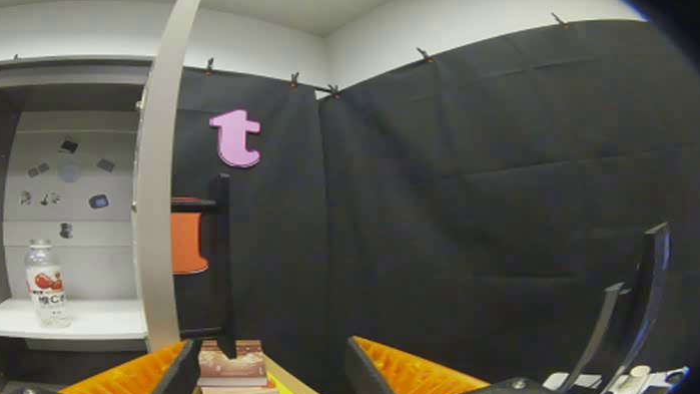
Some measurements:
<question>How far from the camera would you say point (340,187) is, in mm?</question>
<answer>Roughly 1384 mm.</answer>
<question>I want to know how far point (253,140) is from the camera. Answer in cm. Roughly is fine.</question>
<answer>Roughly 116 cm.</answer>
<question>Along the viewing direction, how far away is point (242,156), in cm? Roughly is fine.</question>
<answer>Roughly 111 cm.</answer>
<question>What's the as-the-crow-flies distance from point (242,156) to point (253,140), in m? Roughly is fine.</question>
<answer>Roughly 0.09 m.</answer>
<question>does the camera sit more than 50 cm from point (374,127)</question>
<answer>Yep.</answer>
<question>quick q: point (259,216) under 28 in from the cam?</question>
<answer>Nope.</answer>
